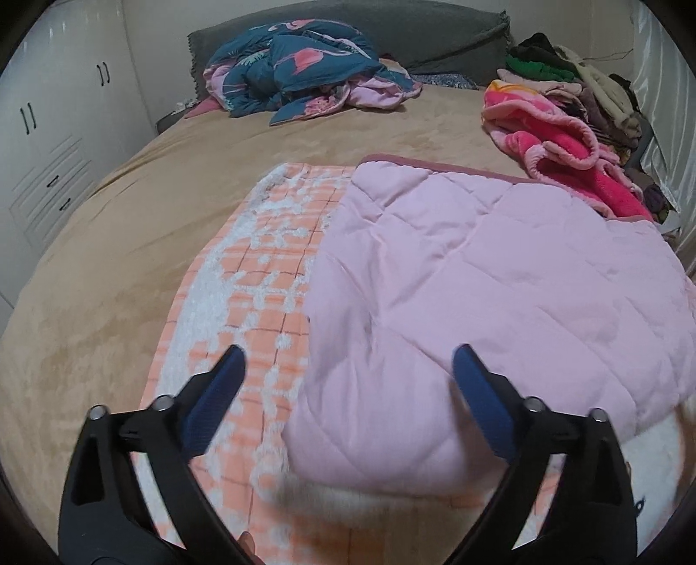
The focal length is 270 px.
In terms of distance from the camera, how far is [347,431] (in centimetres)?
11.6

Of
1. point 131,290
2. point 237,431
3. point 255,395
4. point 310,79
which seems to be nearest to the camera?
point 237,431

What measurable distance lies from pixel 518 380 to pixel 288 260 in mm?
271

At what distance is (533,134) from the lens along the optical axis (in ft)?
1.555

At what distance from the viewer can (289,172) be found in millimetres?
451

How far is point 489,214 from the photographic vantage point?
0.681ft

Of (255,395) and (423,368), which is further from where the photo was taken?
(255,395)

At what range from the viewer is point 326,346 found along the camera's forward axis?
138 mm

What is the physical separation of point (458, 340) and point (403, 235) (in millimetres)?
95

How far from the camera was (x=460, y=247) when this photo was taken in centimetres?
19.0

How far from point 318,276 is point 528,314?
13.8 centimetres

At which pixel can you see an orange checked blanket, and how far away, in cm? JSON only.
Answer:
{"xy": [257, 304], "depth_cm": 27.8}

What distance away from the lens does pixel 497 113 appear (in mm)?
530

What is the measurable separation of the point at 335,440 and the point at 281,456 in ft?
0.318

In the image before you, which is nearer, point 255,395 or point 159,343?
point 255,395

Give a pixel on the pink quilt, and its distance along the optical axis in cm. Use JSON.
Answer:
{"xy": [478, 283], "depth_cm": 16.5}

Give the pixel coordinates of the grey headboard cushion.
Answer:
[413,39]

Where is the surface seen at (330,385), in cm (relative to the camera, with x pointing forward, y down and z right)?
(13.0, 5.6, -0.9)

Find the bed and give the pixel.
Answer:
(108, 270)

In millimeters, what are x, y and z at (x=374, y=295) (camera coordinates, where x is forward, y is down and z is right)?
(172, 12, 17)

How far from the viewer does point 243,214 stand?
0.392 m

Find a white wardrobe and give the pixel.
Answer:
(57, 130)
